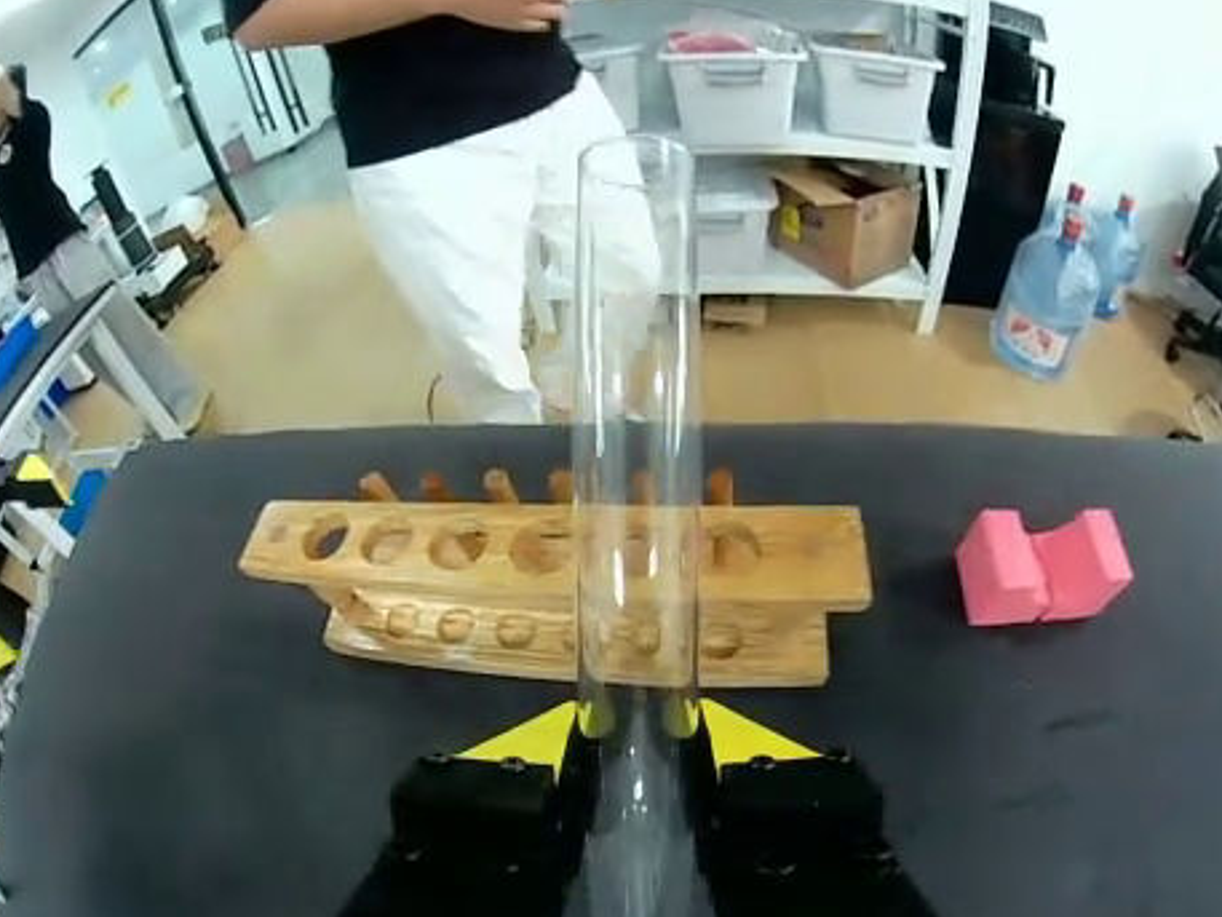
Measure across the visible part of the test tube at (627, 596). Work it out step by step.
Physical size ≈ 2.0 cm
Opposite edges: (578, 596), (696, 596)
Size in pixels = 696 - 578 = 118 px
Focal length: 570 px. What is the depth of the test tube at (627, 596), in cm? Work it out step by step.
Distance from the camera = focal length · physical size / size in pixels = 570 · 2.0 / 118 = 9.7 cm
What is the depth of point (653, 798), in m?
0.091
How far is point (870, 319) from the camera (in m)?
1.545
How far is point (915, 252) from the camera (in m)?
1.474
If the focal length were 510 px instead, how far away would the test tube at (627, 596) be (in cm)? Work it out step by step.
Distance from the camera = focal length · physical size / size in pixels = 510 · 2.0 / 118 = 8.6 cm
